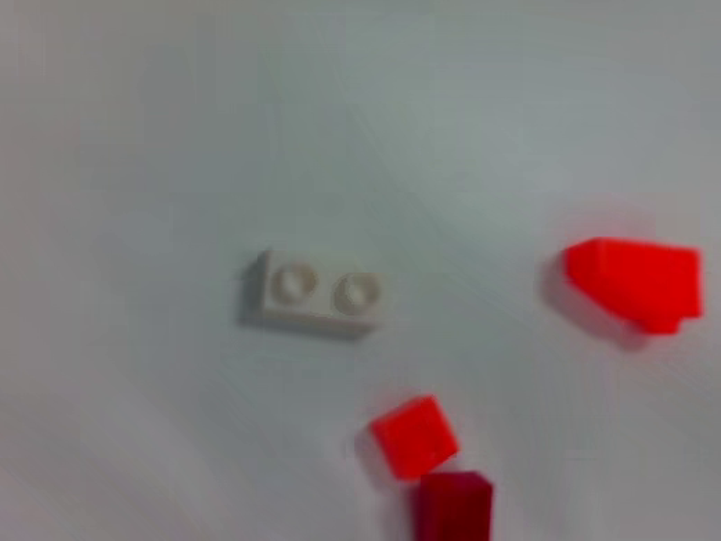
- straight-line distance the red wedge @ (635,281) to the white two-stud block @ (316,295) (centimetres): 8.6
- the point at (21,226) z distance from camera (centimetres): 19.1
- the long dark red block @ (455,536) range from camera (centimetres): 20.1
